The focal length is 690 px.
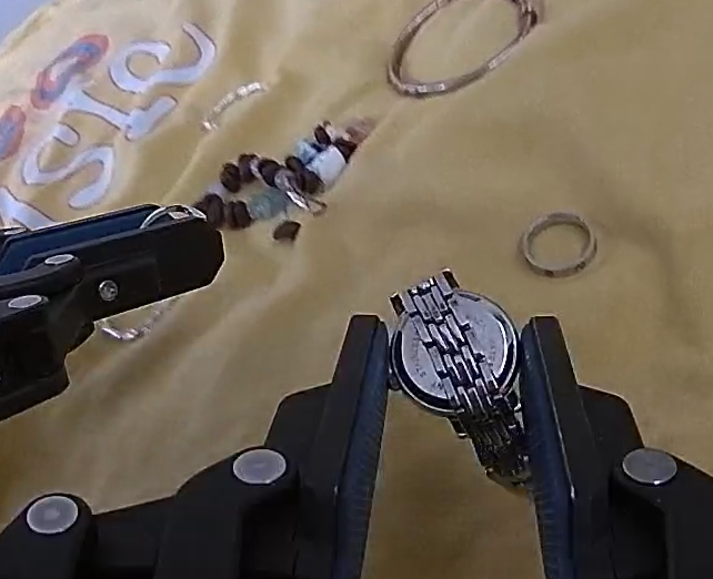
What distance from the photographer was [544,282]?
0.582ft

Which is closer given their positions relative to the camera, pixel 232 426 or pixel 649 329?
pixel 649 329

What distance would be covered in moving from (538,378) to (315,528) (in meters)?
0.04

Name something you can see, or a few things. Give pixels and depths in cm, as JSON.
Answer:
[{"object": "silver watch", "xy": [458, 358], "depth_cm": 11.5}]

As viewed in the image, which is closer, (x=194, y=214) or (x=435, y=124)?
(x=194, y=214)

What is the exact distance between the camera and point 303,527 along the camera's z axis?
0.259 ft

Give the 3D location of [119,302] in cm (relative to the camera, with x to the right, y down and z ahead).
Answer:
(-5.4, 0.4, 14.9)

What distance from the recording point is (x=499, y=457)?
0.400 feet

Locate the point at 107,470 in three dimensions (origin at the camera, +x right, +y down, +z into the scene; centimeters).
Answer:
(-8.0, 6.0, 20.4)

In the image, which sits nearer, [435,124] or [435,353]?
[435,353]

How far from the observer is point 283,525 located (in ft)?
0.26

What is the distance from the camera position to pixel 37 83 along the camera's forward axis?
512mm

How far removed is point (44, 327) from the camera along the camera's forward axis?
0.11m

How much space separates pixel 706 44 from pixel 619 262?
93 millimetres

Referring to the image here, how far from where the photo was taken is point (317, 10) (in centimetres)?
34.4

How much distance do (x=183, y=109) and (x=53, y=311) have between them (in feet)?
0.78

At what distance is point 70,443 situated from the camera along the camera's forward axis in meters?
0.22

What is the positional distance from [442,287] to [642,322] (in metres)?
0.06
